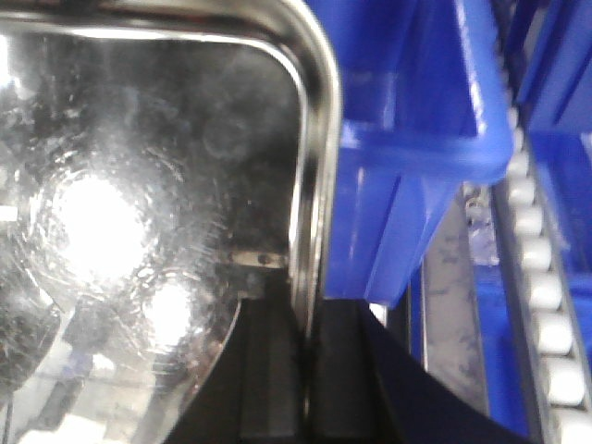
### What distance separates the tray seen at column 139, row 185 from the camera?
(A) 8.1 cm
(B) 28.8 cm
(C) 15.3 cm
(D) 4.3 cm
C

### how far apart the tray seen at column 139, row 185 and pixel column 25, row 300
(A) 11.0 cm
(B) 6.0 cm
B

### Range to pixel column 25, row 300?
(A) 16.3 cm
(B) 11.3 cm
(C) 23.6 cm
A

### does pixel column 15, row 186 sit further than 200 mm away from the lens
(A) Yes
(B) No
B

